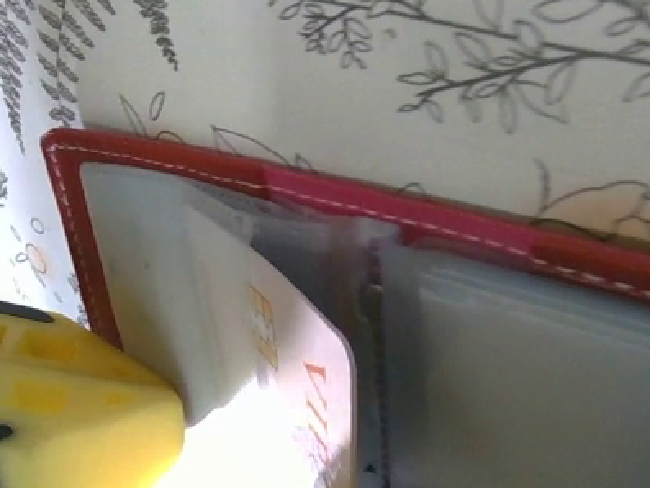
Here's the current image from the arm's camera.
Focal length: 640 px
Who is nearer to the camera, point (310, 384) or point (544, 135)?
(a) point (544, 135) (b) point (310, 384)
a
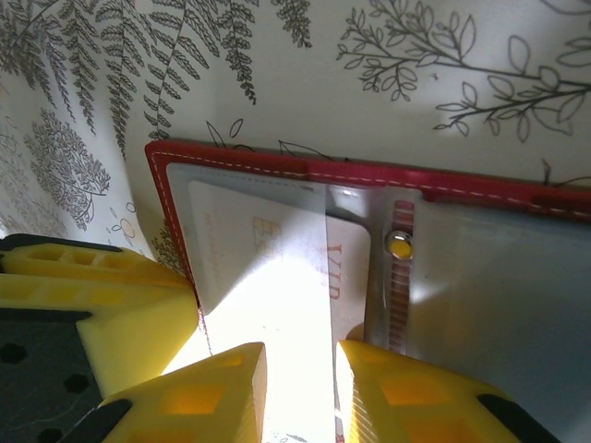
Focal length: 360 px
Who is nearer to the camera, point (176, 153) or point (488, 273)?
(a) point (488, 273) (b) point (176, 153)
a
